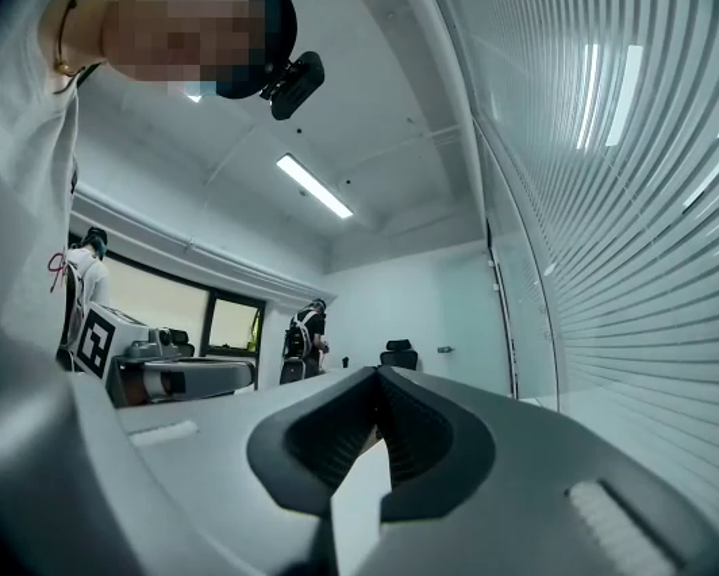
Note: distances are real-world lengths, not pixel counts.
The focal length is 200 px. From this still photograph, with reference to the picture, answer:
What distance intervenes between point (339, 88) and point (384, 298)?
2.91 m

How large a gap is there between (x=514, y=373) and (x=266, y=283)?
3704 millimetres

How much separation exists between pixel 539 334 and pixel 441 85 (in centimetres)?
249.0

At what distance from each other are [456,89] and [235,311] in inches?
156.86

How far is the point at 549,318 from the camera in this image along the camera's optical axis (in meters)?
0.57

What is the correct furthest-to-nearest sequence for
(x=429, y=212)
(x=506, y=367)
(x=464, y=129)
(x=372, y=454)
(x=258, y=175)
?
1. (x=429, y=212)
2. (x=258, y=175)
3. (x=506, y=367)
4. (x=464, y=129)
5. (x=372, y=454)

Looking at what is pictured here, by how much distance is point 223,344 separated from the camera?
303.5 cm

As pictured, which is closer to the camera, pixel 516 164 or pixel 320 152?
pixel 516 164

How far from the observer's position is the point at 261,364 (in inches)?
126.43

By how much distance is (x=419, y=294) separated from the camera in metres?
3.02

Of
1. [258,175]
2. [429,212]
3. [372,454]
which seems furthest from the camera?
[429,212]

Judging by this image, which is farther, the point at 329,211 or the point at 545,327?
the point at 329,211

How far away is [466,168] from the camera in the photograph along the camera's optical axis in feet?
8.20

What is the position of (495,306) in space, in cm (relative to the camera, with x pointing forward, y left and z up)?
(233.0, -174.2, -26.3)

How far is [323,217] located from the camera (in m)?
3.78

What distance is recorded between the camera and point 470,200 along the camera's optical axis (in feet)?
9.49

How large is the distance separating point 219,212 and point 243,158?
865 millimetres

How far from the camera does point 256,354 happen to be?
3375 mm

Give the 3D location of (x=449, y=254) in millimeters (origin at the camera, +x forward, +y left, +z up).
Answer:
(2891, -1353, 492)

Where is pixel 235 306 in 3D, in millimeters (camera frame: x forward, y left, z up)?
(3231, 2066, -326)

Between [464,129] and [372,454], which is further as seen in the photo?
[464,129]

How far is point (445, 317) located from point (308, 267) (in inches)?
106.38

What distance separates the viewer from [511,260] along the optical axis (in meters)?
1.10
